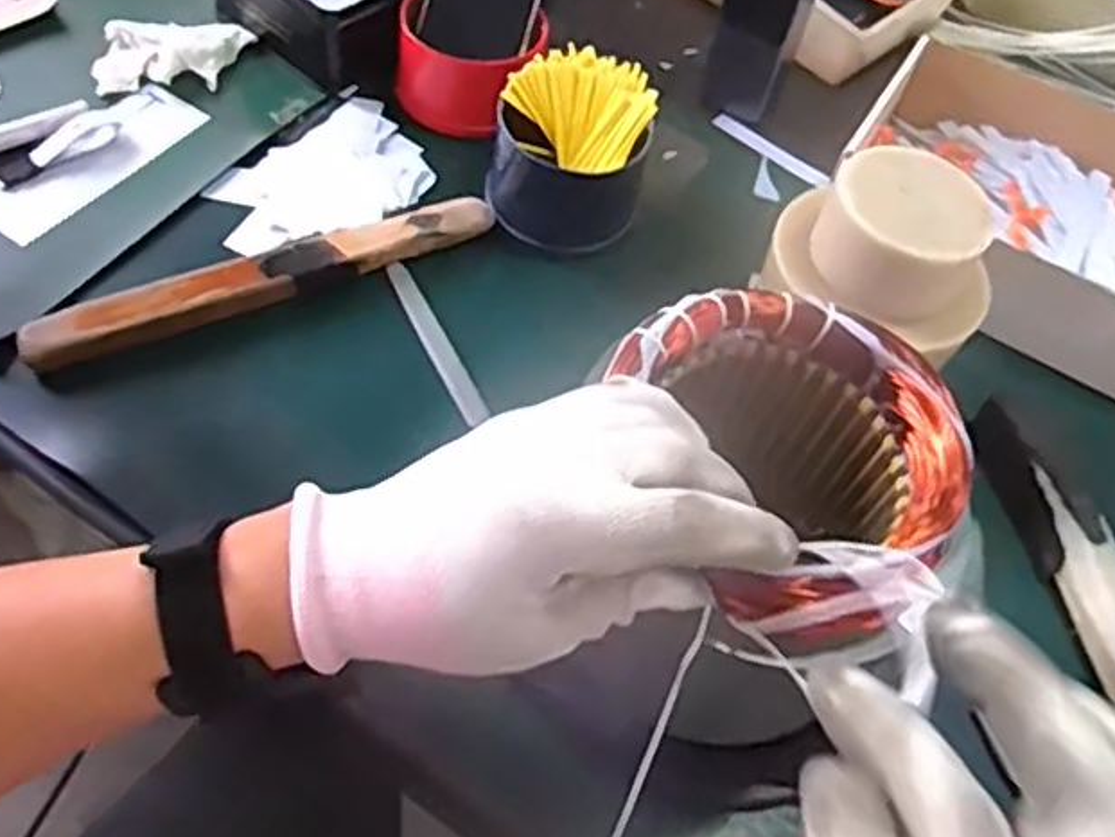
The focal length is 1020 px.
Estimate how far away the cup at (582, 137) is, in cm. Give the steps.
Edges: (570, 44), (570, 254)
True span: about 13.5 cm
Apparent span = 254 - 44 = 210 px
Distance from the camera = focal length * true span / apparent span = 1020 * 13.5 / 210 = 65.6 cm
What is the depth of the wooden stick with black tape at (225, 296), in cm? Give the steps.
Edges: (17, 353), (489, 207)
True span: about 28.9 cm
Apparent span = sqrt((489 - 17)^2 + (353 - 207)^2) = 494 px
Distance from the camera = focal length * true span / apparent span = 1020 * 28.9 / 494 = 59.7 cm
